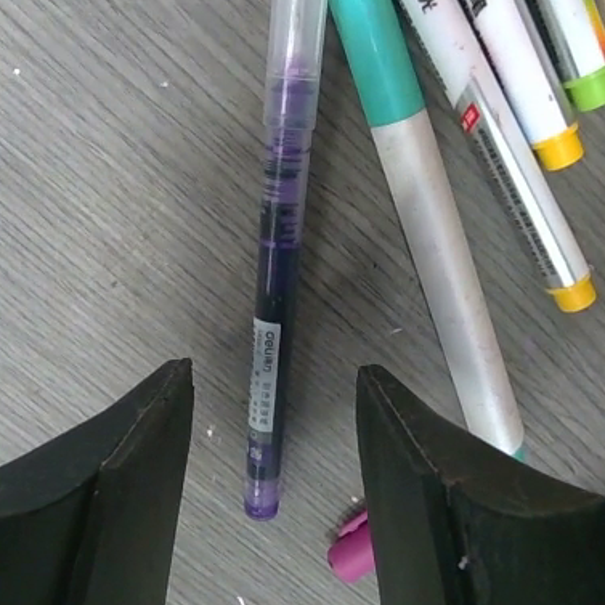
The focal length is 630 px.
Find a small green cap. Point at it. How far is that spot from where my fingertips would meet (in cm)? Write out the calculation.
Where the fingertips would meet: pixel (272, 376), depth ≈ 14.9 cm
Small green cap: pixel (366, 21), depth ≈ 12.7 cm
Ahead = object depth - fingertip depth = 12.7 - 14.9 = -2.2 cm
Right of the fingertips ≈ 1.9 cm
Down from the fingertips ≈ -7.4 cm
Straight-line distance = √(ahead² + right² + down²) = √((-2.2)² + 1.9² + (-7.4)²) = 8.0 cm
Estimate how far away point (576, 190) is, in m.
0.15
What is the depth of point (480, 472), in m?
0.08
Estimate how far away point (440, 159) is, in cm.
13.9
